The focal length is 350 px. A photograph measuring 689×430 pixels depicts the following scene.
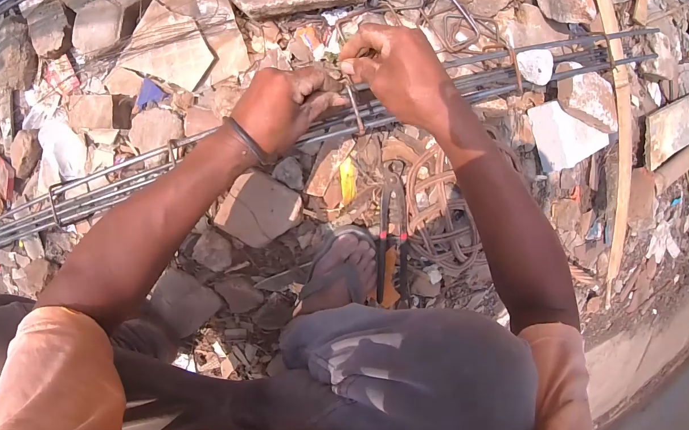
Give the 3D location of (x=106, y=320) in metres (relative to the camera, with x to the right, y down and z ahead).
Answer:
(-0.189, 0.093, 0.230)

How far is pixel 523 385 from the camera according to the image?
173mm

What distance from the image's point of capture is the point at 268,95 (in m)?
0.289

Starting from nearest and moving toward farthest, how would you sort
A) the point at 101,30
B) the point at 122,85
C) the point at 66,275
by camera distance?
the point at 66,275, the point at 101,30, the point at 122,85

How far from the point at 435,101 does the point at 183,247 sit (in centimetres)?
45.0

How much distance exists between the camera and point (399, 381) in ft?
0.645

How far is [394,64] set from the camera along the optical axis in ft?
0.906

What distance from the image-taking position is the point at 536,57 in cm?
33.8

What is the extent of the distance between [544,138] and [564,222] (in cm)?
19.6

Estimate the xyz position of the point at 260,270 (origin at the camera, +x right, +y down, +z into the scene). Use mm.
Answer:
(-138, 94, 568)

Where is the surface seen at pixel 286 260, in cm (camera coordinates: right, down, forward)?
(-9.3, 7.5, 56.3)

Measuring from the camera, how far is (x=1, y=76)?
0.373 m

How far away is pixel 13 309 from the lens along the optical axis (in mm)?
206

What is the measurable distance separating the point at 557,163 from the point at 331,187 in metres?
0.383

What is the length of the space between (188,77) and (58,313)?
1.250 ft

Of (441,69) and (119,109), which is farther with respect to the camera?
(119,109)

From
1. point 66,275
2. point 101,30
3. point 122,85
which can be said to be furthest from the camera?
point 122,85

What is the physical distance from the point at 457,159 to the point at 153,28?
456mm

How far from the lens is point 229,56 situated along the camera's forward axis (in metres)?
0.444

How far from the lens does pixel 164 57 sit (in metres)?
0.429

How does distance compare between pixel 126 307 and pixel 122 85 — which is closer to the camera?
pixel 126 307

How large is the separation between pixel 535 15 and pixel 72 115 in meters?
0.794
